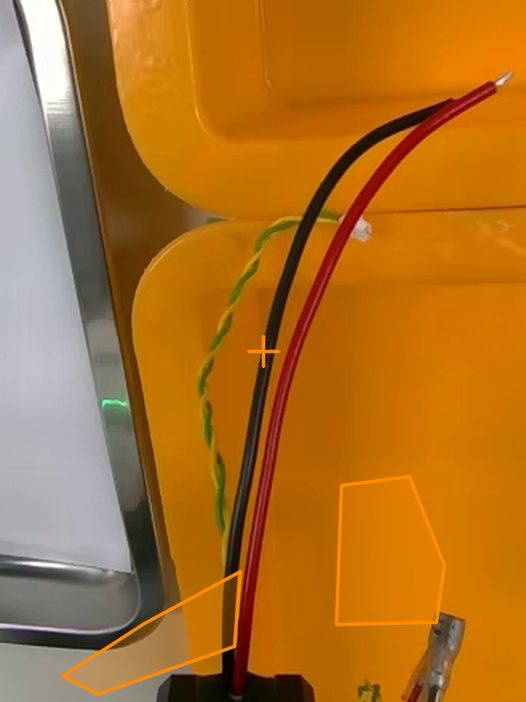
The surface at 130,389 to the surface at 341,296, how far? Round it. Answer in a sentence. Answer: A string stretched from the surface at 130,389 to the surface at 341,296 would measure 7 cm.
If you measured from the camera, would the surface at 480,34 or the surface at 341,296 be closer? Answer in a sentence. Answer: Comparing the surface at 480,34 with the surface at 341,296, the nearer to the camera is the surface at 480,34.
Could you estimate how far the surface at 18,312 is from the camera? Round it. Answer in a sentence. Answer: The distance between the lens and the surface at 18,312 is 22 cm.
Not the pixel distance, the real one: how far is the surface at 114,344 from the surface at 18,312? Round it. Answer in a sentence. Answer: The surface at 18,312 lies at a distance from the surface at 114,344 of about 5 cm.
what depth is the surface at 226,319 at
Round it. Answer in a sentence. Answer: Seen from the camera, the surface at 226,319 lies at a depth of 14 cm.
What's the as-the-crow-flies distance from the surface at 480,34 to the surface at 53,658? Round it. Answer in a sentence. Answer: From the surface at 480,34 to the surface at 53,658 it is 31 cm.
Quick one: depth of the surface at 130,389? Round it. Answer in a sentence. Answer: The depth of the surface at 130,389 is 20 cm.
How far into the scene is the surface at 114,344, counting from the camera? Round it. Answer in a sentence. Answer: The surface at 114,344 lies at roughly 19 cm from the camera.
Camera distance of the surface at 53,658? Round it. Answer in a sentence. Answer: The range from the camera to the surface at 53,658 is 30 cm.
